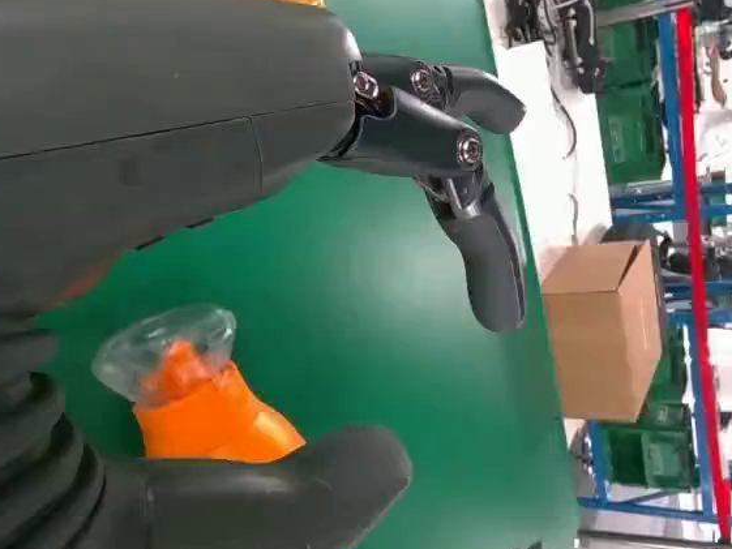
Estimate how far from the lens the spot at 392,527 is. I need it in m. ~0.482 metres
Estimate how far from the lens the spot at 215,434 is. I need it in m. ~0.272 metres
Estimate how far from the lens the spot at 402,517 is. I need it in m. ~0.495 metres
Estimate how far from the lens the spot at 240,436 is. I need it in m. ~0.278 metres
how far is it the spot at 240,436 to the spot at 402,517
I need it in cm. ~27.5 centimetres
